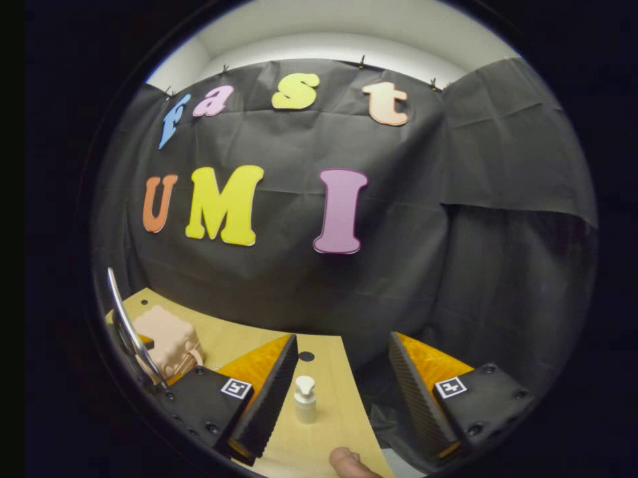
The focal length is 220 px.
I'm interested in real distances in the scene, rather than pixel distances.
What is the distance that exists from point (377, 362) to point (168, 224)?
3.719 ft

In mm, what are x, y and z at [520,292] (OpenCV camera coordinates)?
(614, 169, 438)

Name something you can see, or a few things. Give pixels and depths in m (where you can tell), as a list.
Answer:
- table (331, 425)
- pump bottle (304, 398): 0.301 m
- suitcase (164, 342)

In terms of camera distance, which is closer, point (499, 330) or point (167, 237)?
point (499, 330)

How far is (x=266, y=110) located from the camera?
0.75m

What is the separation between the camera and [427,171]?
2.568 feet

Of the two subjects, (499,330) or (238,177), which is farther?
(238,177)

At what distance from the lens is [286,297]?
774mm

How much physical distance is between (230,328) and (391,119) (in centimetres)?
116.7

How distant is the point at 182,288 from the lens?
29.80 inches

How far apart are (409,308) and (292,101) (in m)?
1.10

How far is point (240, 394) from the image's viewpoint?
0.06m

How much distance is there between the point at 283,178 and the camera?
75.5 cm

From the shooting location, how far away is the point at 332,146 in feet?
2.47

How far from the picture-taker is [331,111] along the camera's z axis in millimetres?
744

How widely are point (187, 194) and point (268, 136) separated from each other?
407mm

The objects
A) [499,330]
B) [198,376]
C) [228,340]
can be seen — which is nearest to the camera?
[198,376]

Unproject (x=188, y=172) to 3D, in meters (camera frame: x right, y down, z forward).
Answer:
(-0.548, -0.327, 0.756)
